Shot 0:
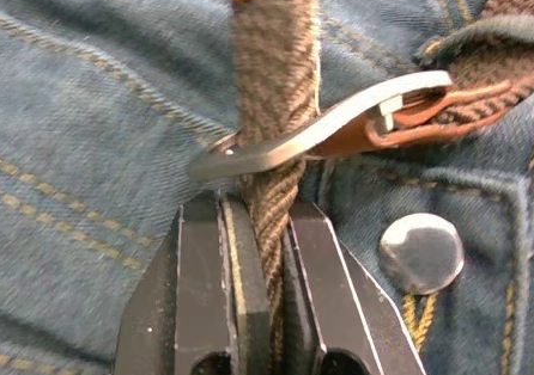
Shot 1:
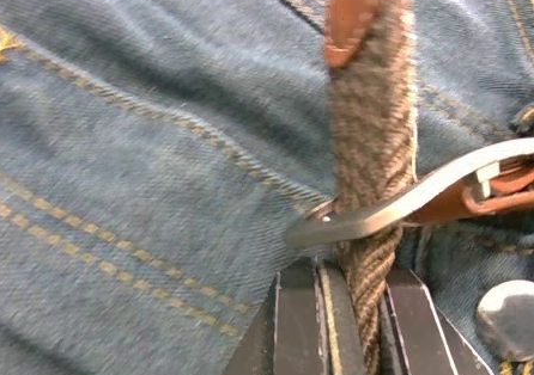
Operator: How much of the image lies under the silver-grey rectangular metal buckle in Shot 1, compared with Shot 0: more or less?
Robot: Less
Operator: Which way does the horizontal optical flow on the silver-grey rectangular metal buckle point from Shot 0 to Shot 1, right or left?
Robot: Right
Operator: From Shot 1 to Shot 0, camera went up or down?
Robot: Down
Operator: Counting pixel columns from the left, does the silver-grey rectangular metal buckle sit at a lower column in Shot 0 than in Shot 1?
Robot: Yes
